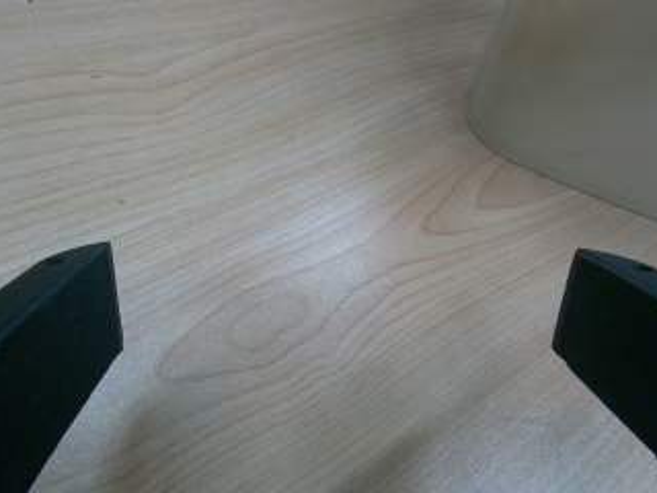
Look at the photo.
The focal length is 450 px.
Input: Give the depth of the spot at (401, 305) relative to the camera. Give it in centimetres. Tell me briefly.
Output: I'd say 14 cm.
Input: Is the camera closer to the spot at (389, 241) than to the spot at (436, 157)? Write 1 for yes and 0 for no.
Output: 1
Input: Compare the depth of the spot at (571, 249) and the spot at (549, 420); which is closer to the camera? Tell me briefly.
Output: Pretty sure it's the spot at (549, 420).
